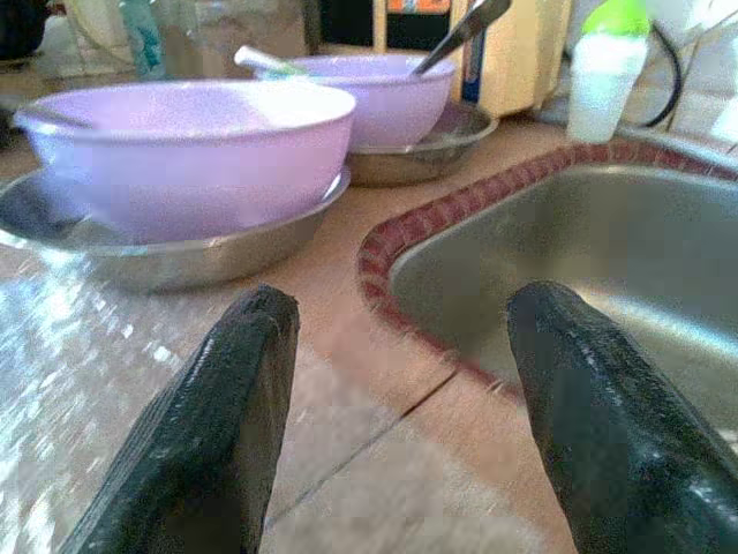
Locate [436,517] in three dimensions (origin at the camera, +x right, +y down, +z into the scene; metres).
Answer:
(0.016, 0.060, 0.113)

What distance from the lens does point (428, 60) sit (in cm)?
28.6

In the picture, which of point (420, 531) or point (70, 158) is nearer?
point (420, 531)

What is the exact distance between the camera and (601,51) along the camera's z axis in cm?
36.4

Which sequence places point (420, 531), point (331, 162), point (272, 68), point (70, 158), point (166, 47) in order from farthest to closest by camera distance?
point (166, 47) → point (272, 68) → point (331, 162) → point (70, 158) → point (420, 531)

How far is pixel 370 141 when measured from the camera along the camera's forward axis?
12.22 inches

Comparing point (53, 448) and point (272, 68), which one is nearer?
point (53, 448)

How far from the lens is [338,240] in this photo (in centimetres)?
24.3

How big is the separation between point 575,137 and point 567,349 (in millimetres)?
389

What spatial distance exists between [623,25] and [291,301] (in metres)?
0.384

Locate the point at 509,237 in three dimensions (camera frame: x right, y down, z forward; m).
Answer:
(0.105, -0.026, 0.348)

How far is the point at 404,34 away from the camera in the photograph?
418mm

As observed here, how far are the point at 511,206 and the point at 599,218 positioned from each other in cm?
11.5

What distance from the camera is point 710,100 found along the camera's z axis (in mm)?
413

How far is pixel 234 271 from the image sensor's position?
196mm

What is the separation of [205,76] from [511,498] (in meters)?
0.417

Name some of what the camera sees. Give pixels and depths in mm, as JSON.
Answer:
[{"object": "bowls", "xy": [186, 143], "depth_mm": 162}]

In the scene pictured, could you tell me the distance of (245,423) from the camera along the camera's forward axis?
0.062 metres
